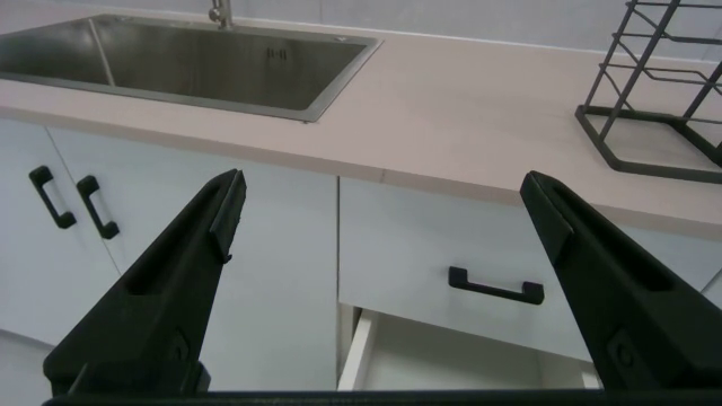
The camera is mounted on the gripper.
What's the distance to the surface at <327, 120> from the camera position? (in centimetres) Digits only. 43.7
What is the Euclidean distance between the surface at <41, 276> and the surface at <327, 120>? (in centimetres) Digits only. 67.4
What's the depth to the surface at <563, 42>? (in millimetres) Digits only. 773
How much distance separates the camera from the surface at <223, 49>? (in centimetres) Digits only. 79.2
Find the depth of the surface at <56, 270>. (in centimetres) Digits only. 66.9
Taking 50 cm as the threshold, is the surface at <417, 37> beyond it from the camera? Yep
